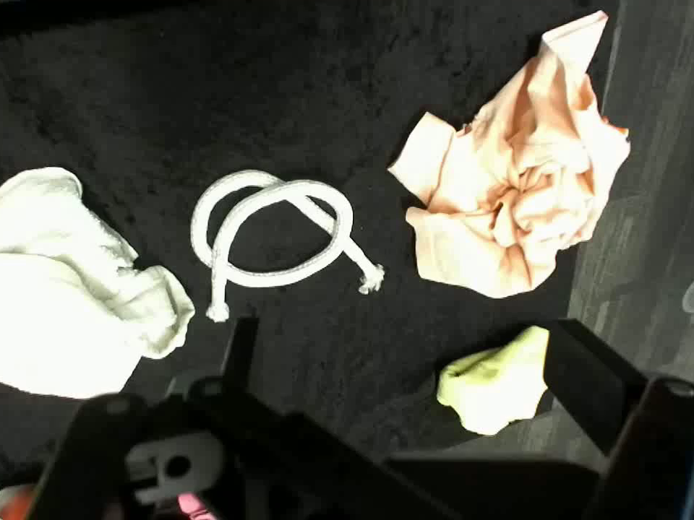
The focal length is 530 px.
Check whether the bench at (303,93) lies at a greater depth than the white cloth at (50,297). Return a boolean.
true
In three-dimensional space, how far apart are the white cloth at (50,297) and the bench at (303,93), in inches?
approx. 9.8 inches
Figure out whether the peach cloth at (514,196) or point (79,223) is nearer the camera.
point (79,223)
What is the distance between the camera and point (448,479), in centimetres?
approx. 9.2 centimetres
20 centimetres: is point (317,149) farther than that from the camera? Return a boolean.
true
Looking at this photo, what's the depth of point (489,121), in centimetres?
approx. 48.2 centimetres
